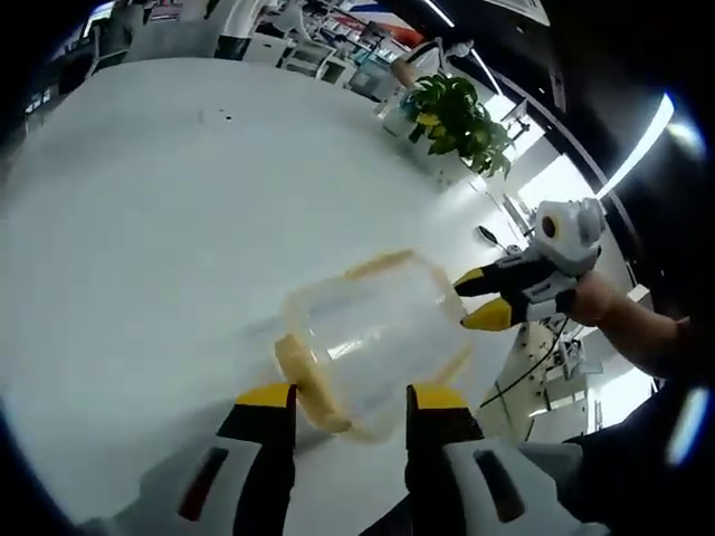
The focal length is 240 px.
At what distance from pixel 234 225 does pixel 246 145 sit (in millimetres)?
169

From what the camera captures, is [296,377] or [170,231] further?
[170,231]

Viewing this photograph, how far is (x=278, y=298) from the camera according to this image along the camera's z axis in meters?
0.211

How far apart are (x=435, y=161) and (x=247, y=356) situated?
0.703m

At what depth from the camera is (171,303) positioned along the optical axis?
0.495ft

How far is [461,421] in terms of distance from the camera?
0.234 ft

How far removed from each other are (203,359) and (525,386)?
9.938 ft

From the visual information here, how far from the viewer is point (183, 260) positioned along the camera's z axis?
17.3 centimetres

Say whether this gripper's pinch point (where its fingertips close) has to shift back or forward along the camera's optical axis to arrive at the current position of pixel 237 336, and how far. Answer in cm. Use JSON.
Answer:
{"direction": "forward", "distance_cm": 4.8}

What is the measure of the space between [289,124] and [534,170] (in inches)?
212.62

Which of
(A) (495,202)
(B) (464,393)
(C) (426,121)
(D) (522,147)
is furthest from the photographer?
(D) (522,147)

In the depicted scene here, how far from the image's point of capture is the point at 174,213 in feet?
0.610

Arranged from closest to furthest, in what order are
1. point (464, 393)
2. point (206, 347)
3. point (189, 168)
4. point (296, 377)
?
point (296, 377) < point (206, 347) < point (189, 168) < point (464, 393)

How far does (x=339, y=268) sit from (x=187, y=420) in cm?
21.8

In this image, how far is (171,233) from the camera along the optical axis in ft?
0.576

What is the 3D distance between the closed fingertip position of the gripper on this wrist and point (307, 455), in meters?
0.104

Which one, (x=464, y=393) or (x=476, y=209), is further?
(x=476, y=209)

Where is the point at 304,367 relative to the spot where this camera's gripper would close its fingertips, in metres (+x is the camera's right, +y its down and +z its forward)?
(-0.023, -0.004, -0.013)

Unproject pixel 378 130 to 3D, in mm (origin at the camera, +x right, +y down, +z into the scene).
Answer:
(76, -473, 663)

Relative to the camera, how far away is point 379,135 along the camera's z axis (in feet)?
2.074

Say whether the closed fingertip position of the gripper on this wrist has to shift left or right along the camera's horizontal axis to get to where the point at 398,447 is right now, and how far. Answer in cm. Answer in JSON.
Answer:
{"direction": "right", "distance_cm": 4.6}

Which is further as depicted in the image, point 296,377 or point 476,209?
point 476,209

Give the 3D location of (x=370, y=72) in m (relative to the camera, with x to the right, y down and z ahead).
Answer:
(0.158, -2.062, 1.731)

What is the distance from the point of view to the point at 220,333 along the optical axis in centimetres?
16.5

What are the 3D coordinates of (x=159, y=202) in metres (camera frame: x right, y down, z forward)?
(-0.209, -0.078, 0.179)

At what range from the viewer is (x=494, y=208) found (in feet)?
3.497

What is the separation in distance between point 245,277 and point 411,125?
2.563 ft
